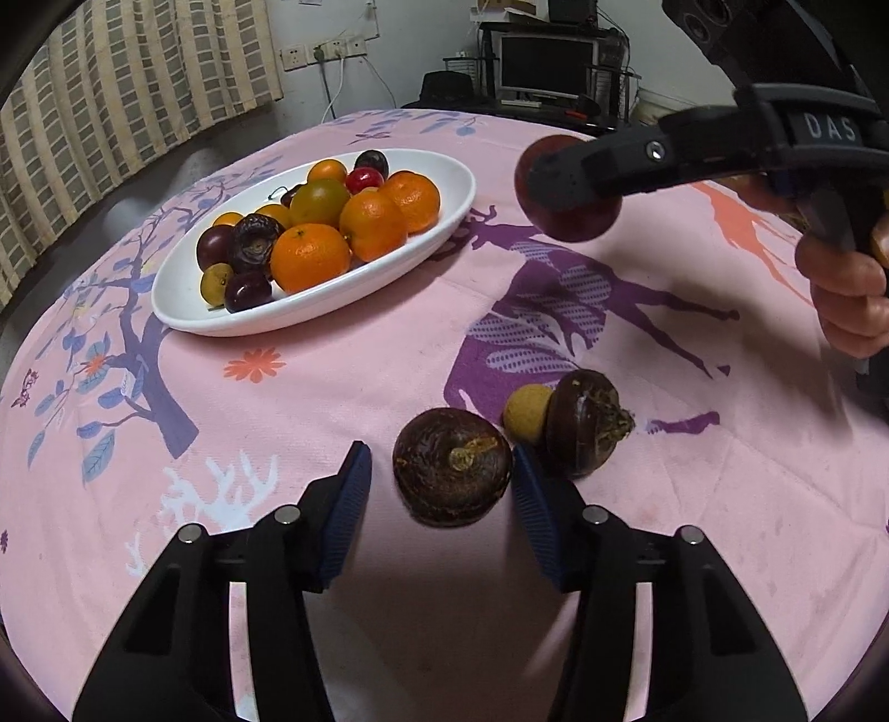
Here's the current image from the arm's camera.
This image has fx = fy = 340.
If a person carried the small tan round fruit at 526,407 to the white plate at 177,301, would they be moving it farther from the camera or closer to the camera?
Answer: farther
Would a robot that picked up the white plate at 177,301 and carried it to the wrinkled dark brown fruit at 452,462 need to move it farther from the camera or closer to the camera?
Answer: closer
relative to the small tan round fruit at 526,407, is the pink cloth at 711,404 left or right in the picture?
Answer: right
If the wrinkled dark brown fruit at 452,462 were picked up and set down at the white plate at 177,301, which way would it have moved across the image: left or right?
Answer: left
